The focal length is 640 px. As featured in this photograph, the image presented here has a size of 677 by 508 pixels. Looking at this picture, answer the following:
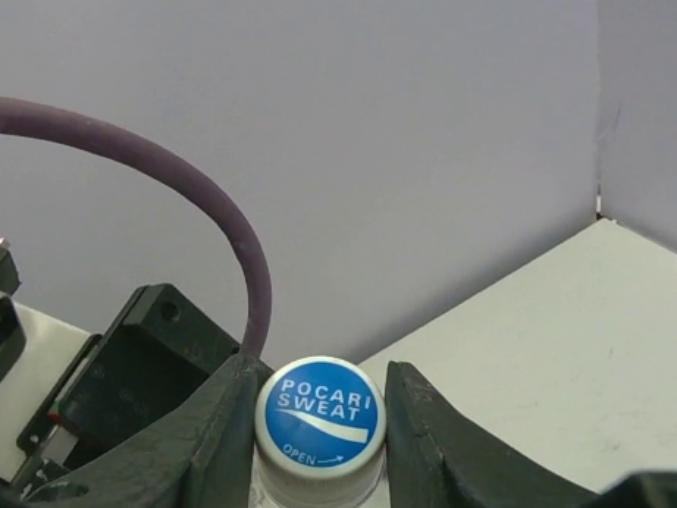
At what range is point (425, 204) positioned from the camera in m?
0.775

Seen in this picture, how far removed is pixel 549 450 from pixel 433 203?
312 millimetres

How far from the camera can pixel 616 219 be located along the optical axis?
924 mm

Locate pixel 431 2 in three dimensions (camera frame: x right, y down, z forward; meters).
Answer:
(0.094, -0.254, 0.659)

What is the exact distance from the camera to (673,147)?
2.539 ft

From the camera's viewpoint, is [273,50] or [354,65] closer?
[273,50]

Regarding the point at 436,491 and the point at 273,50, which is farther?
the point at 273,50

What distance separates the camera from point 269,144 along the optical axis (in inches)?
25.22

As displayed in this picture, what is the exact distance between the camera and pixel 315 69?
0.629 meters

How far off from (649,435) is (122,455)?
681 mm

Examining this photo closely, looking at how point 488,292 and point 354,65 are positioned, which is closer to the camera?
point 354,65

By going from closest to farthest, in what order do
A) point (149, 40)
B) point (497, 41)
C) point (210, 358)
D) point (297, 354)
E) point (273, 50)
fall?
point (210, 358), point (149, 40), point (273, 50), point (497, 41), point (297, 354)

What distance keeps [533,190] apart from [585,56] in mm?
174

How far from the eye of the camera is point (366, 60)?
653 mm

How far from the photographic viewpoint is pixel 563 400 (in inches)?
27.76

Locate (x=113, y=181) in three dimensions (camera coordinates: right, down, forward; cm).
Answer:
(-20.4, -6.6, 58.2)

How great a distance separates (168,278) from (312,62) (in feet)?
0.846

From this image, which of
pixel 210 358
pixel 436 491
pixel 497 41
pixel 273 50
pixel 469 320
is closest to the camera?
pixel 436 491

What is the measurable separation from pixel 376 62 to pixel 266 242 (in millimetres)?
219

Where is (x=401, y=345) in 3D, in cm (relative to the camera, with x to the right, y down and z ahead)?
(8.3, 12.1, 83.3)

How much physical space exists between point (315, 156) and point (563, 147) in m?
0.367

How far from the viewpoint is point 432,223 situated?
795 mm

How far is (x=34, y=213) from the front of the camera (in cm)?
55.9
